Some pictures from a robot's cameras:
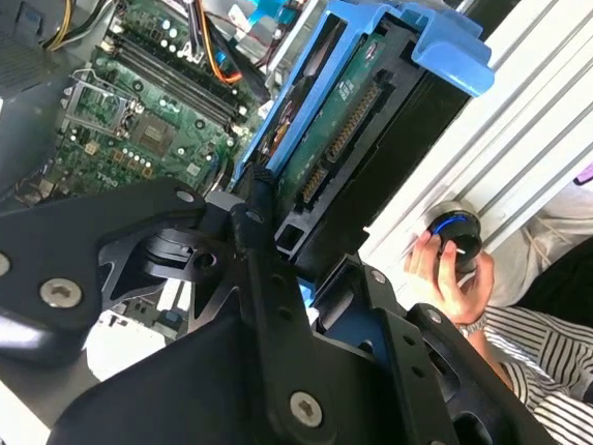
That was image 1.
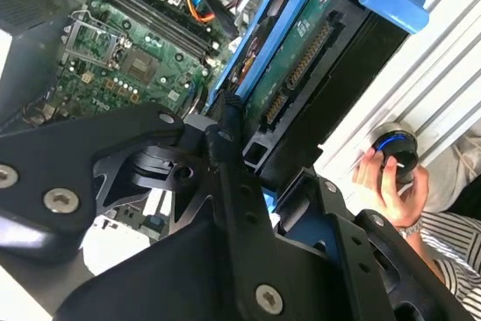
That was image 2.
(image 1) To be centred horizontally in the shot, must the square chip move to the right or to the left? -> Right.
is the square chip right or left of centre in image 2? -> Left.
